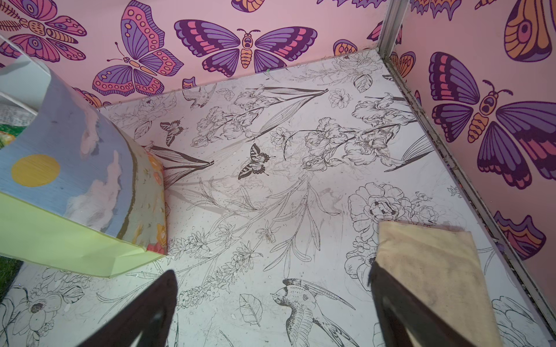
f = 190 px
The range from the camera to the point at (148, 269) is 36.0cm.
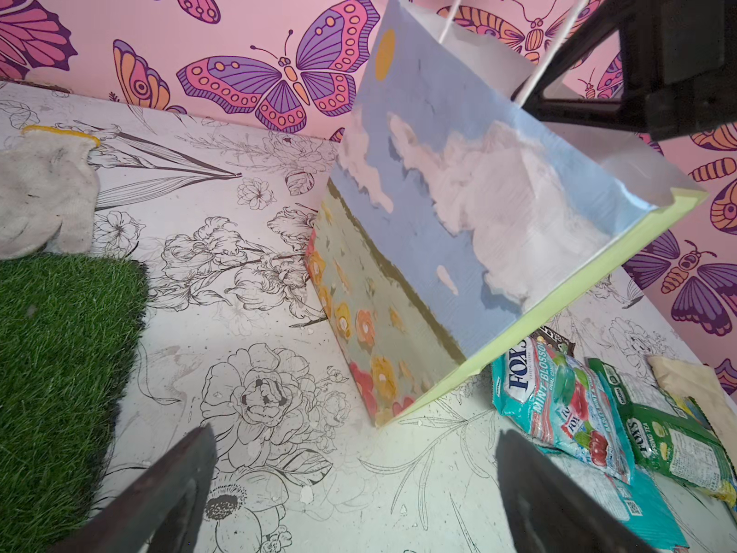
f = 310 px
The range from the camera to the point at (598, 341) is 51.3cm.
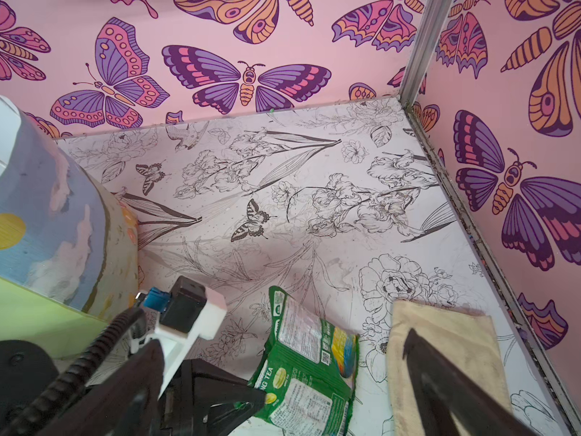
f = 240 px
The range from the camera to the point at (487, 355) is 32.3cm.
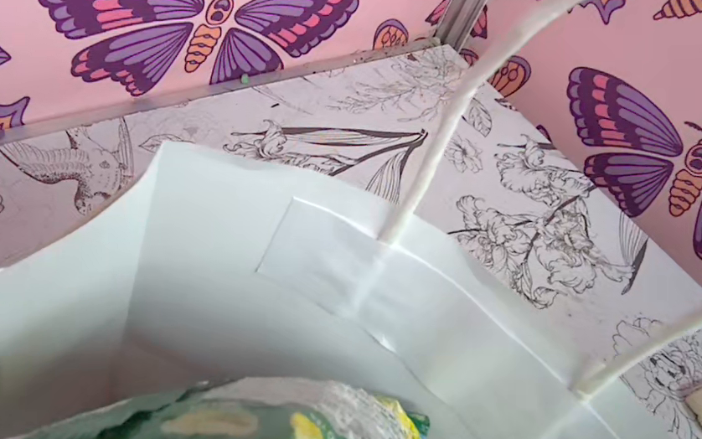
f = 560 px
The range from the camera to the point at (518, 192) is 64.2cm.
